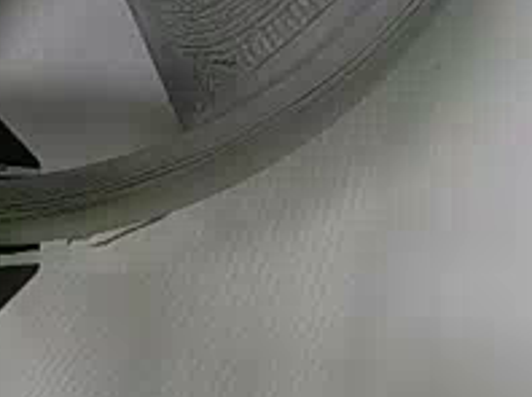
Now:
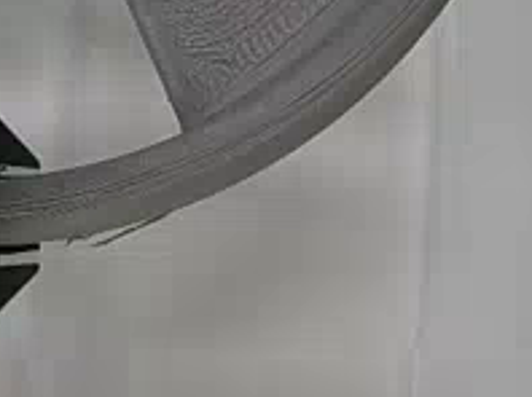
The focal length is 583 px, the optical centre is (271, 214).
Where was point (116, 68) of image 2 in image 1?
[472, 116]
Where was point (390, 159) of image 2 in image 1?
out of view
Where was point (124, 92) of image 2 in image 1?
[482, 162]
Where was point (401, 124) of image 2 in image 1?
out of view
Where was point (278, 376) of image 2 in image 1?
out of view
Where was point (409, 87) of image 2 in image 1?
out of view
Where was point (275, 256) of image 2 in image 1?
out of view
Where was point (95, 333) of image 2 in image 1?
out of view
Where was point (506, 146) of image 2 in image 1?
out of view
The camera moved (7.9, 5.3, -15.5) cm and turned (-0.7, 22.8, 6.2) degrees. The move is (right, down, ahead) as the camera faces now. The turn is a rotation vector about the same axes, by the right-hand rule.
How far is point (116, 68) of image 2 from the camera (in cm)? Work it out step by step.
In image 1: (472, 116)
Lens distortion: small
Corrected for the turn = (472, 116) rotated by (0.7, -22.8, -6.2) degrees = (222, 106)
Disparity in x = 222 - 116 = 106 px
Pixels from centre = 222 - 271 = -49 px
Depth = (focal length * move right - pixels from centre * move ahead) / disparity = (583 * 7.9 - (-49) * (-15.5)) / 106 = (4605.7 - 759.5) / 106 = 3846.2 / 106 = 36.3 cm
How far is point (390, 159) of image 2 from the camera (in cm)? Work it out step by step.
In image 1: out of view, so can't triangulate
Estimated depth: about 45.6 cm
